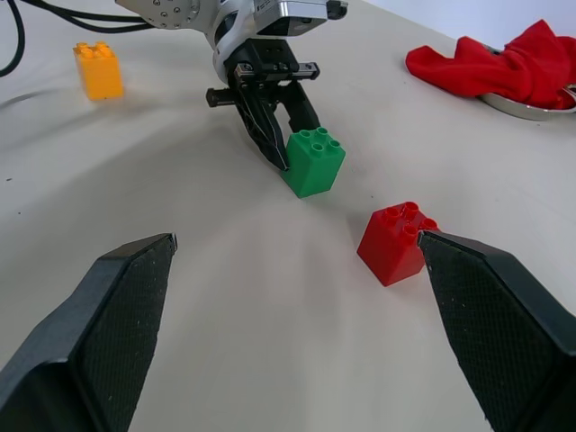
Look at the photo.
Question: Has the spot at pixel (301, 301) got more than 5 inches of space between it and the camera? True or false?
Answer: True

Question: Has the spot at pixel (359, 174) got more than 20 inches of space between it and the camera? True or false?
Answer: False

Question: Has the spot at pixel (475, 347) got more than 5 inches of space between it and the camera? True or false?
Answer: False

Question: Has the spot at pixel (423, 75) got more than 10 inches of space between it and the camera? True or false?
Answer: True

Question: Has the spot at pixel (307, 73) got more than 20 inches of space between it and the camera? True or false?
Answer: False

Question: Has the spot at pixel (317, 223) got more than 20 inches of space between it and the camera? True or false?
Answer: False

